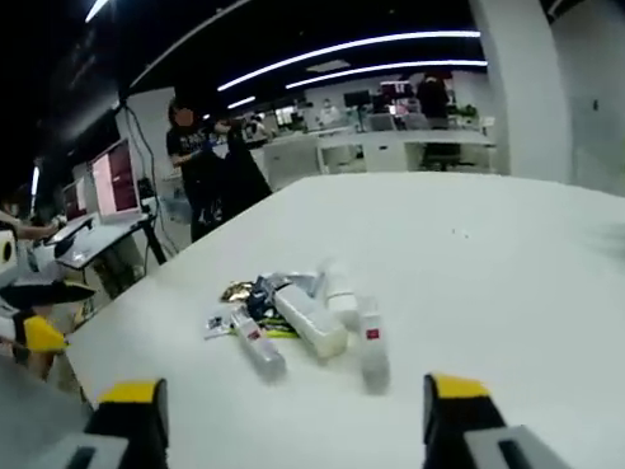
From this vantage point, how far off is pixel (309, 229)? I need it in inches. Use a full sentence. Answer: From the lens, pixel (309, 229) is about 25.8in away.
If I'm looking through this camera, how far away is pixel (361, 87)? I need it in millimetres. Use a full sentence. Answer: Pixel (361, 87) appears at a camera distance of 5121mm.
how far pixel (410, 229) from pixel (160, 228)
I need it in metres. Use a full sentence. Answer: Pixel (410, 229) and pixel (160, 228) are 2.051m apart.
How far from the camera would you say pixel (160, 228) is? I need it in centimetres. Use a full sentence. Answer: Pixel (160, 228) lies at roughly 197.5cm from the camera.
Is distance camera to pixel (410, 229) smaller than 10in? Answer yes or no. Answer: no
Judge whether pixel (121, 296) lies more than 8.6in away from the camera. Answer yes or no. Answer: yes
